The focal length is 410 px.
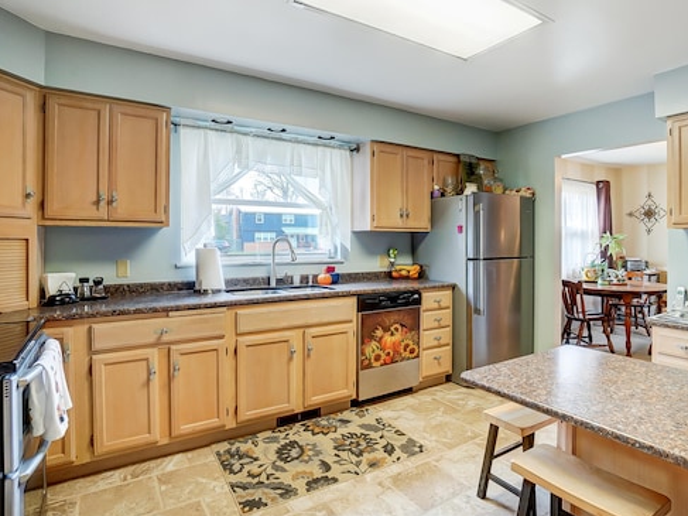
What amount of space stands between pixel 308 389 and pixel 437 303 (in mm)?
1377

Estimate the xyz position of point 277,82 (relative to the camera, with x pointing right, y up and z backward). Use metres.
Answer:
(-0.49, 1.32, -3.13)

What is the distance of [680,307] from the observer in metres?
2.75

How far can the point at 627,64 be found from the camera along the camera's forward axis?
260 centimetres

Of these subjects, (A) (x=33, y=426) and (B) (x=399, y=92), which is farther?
(B) (x=399, y=92)

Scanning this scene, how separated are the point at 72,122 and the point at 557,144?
151 inches

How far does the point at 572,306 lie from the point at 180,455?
171 inches

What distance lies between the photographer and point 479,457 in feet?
7.98

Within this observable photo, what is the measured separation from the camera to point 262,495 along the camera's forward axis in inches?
84.3

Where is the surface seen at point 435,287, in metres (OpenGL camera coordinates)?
(0.83, -0.26, -3.60)

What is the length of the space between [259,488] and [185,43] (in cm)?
258

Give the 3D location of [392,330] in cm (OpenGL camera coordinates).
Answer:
(41, -60, -338)

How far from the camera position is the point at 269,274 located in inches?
136

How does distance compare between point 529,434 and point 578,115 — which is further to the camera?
point 578,115

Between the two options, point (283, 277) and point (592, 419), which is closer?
point (592, 419)

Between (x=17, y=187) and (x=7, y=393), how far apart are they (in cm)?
141

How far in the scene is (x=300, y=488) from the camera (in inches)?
86.3

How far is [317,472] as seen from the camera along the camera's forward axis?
233 centimetres

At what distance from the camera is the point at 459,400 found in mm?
3326

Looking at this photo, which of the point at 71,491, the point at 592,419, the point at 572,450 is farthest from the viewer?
the point at 71,491

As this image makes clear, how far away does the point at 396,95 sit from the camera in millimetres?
3372

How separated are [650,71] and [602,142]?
77 cm

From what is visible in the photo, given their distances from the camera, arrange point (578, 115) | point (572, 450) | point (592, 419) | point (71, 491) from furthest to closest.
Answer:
point (578, 115), point (71, 491), point (572, 450), point (592, 419)
